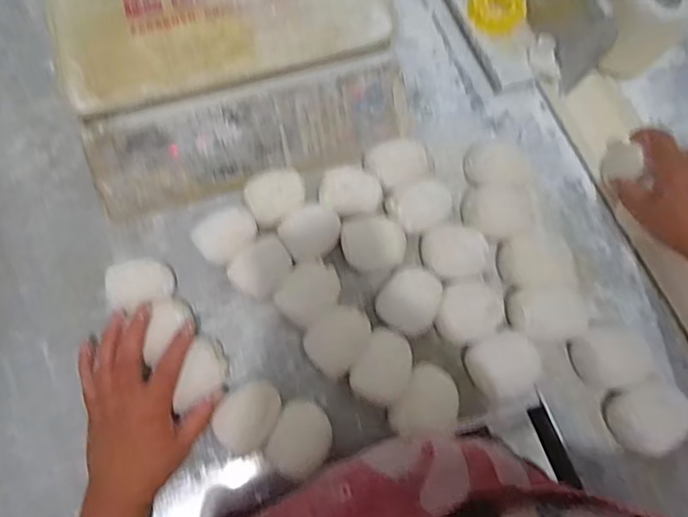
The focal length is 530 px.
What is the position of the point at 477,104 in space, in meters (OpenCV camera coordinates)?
(0.152, -0.179, 0.623)

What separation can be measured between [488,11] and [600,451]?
475 mm

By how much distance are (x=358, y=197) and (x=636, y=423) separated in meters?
0.316

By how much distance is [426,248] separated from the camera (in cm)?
54.5

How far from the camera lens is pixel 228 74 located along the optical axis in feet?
1.582

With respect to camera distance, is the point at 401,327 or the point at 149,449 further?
the point at 401,327

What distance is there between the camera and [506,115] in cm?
62.3

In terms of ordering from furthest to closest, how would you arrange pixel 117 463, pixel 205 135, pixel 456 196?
pixel 456 196 → pixel 205 135 → pixel 117 463

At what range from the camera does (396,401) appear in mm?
500

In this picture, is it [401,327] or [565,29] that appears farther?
[565,29]

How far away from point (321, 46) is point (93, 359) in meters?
0.365

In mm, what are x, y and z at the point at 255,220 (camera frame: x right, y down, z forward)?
(-89, -39, 522)

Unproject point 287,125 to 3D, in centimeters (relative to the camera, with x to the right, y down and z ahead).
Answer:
(-5.8, -13.6, 52.9)

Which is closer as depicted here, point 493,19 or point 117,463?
point 117,463

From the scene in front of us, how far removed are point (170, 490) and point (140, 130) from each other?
0.331m

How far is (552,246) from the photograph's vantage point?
58.3 cm

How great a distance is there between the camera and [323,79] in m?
0.516

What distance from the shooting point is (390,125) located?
1.854 feet

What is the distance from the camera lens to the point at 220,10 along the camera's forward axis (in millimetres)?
497

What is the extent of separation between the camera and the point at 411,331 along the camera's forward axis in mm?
520

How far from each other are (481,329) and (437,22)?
0.374 metres

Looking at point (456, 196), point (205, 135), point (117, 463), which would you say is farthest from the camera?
point (456, 196)

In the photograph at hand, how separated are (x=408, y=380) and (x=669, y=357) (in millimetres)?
259
